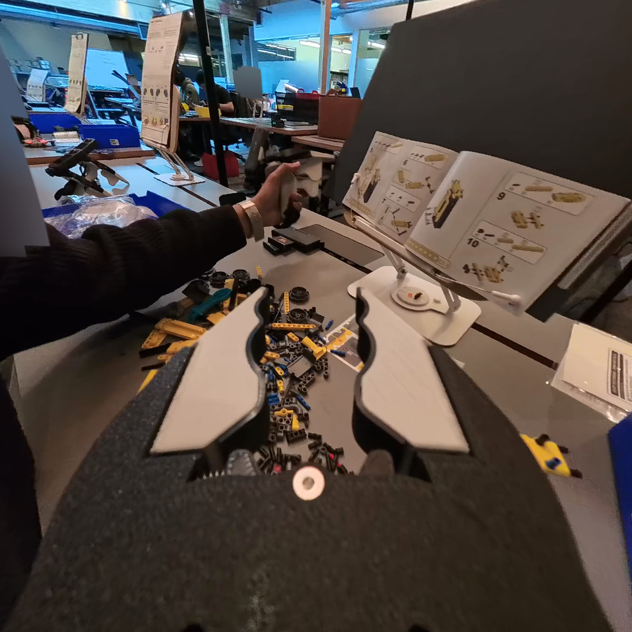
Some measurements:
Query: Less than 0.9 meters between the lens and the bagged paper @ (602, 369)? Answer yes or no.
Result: Yes
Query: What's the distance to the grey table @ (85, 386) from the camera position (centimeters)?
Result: 34.5
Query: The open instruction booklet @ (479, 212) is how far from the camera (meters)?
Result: 0.303
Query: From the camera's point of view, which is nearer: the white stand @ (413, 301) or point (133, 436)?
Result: point (133, 436)
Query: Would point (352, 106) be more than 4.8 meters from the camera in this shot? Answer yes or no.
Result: No
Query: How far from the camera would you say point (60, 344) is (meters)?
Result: 0.398
